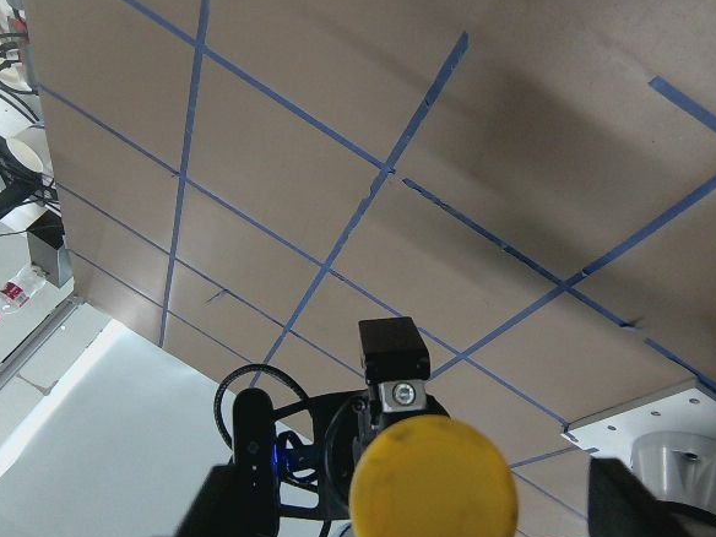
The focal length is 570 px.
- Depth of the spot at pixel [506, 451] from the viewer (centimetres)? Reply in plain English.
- The depth is 99.4 centimetres.
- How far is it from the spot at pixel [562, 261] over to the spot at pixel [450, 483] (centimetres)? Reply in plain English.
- I'd say 48.7 centimetres.
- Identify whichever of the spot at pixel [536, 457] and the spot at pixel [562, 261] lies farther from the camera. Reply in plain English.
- The spot at pixel [536, 457].
